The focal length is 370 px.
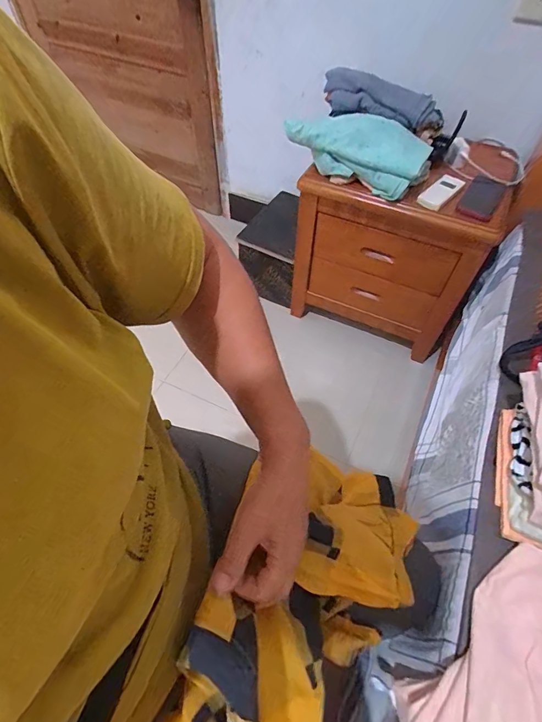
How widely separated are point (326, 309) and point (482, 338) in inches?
22.55

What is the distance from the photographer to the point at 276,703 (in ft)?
0.98

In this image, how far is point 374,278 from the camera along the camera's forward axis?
1055mm

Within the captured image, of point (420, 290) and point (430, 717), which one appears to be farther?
point (420, 290)

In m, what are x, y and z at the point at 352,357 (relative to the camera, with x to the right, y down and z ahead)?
(0.273, -0.010, 1.263)

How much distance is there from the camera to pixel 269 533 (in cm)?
30.7

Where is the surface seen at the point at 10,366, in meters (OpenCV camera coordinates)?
(-0.105, 0.002, 0.152)

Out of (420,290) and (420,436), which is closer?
(420,436)

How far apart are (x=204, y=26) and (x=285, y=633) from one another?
5.196 ft

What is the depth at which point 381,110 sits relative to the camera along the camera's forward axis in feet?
3.00

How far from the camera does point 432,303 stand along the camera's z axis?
103.1 cm

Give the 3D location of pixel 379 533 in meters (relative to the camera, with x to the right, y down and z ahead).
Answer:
(0.125, 0.198, 0.431)

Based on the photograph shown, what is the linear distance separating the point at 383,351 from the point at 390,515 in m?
0.85

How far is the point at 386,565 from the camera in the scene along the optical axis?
1.377ft

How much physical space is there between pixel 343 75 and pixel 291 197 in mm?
479

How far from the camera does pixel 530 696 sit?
362 millimetres

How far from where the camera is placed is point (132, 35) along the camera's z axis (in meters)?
1.31

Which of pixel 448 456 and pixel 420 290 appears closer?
pixel 448 456

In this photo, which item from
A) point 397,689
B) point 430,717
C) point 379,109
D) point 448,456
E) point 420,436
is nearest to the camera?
point 430,717

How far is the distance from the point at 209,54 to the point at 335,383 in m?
1.18

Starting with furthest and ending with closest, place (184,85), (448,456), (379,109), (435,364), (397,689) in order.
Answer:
(184,85) > (435,364) > (379,109) > (448,456) > (397,689)

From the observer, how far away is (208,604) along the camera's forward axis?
0.29 m

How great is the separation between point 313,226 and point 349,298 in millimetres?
248
